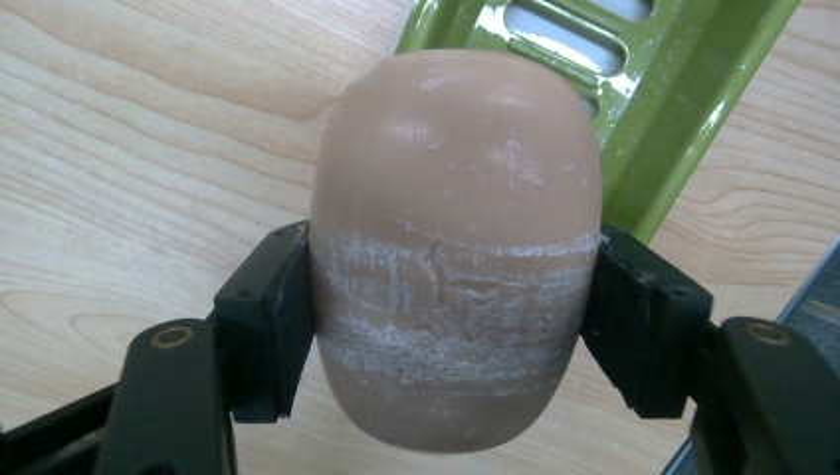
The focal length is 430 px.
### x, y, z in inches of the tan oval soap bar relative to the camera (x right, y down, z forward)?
(0.2, -0.2, 2.6)

